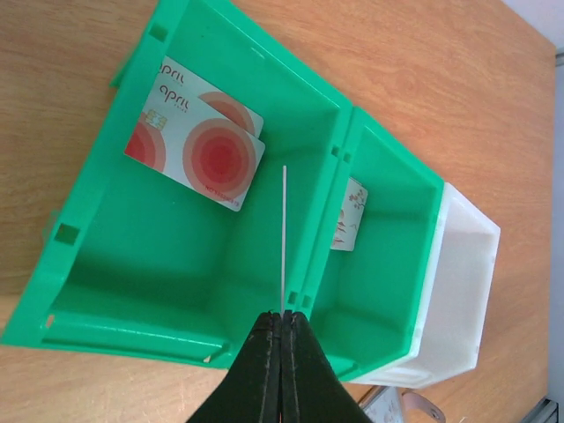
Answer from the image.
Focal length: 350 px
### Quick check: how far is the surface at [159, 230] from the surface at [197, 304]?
~5.7cm.

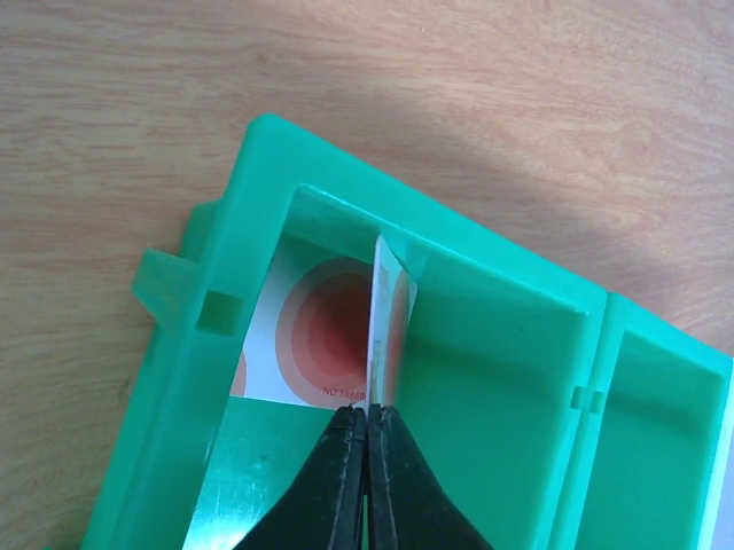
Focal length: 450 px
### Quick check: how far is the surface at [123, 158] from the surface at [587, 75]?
~25.0cm.

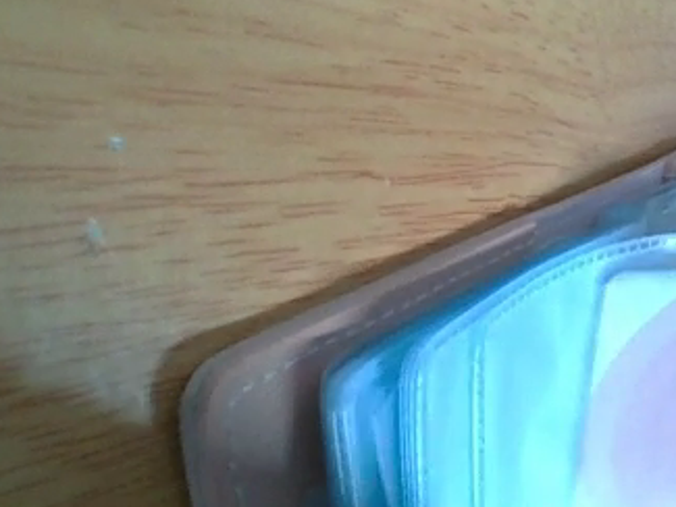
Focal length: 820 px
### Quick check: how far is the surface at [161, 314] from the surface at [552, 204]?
~6.7cm.

